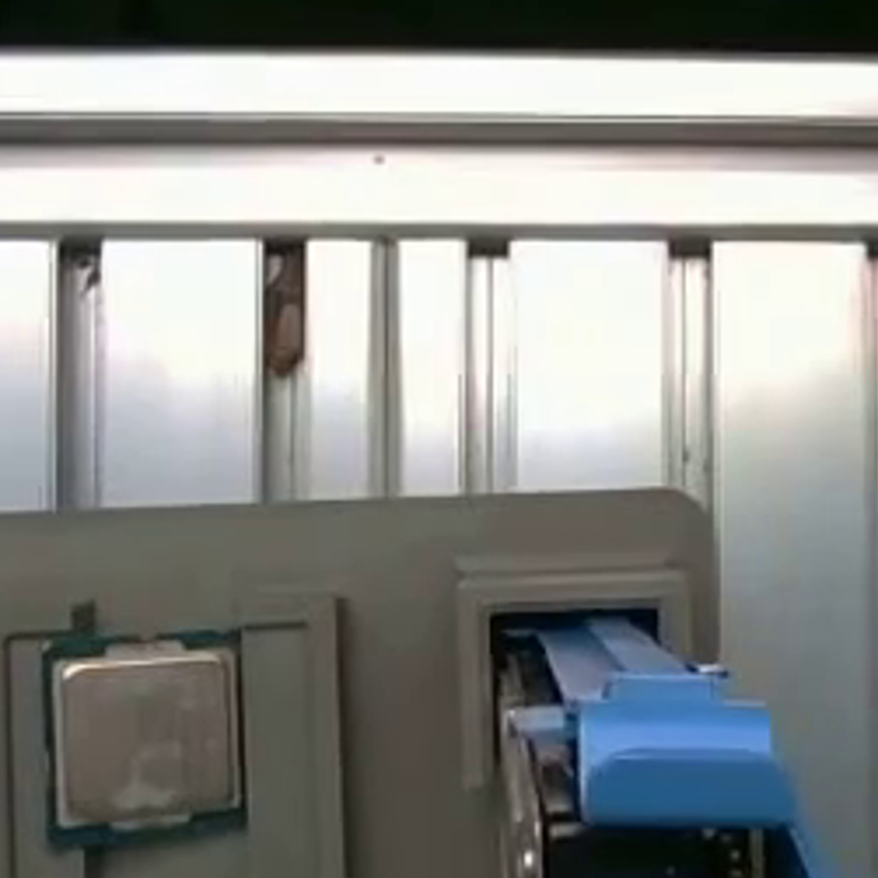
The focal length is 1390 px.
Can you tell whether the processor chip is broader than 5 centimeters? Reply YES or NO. NO.
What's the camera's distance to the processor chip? ~25.1 centimeters.
